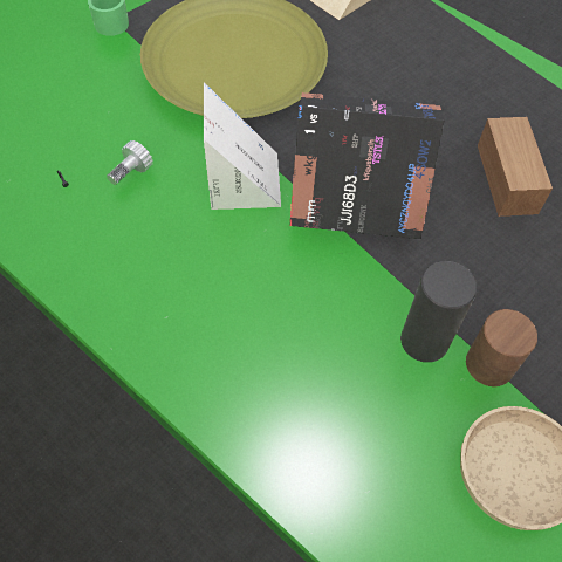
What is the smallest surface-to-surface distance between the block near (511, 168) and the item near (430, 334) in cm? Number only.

12.8

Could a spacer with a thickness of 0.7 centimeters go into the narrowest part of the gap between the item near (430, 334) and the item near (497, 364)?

yes

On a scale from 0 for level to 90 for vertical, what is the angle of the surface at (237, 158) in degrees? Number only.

56

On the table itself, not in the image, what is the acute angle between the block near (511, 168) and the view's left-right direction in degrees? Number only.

86

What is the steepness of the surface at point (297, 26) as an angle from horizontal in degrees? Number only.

26

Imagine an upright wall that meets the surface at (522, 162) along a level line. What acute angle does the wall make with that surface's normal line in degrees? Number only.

0

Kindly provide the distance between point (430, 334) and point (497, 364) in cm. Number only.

5.3

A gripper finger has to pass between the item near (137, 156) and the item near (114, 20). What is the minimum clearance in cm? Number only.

17.0

